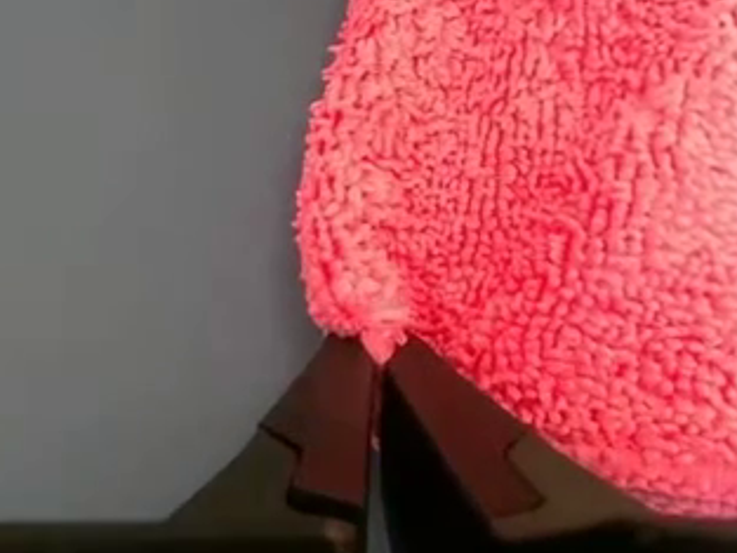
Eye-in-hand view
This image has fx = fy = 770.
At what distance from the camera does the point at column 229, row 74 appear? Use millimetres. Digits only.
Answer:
130
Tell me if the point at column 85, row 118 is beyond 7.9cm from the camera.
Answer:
yes
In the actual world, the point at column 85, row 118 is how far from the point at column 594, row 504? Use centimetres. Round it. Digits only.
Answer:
10
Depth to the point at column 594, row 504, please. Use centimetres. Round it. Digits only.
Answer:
6
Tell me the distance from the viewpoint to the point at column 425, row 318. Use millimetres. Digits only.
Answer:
116
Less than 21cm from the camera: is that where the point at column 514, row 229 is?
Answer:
yes
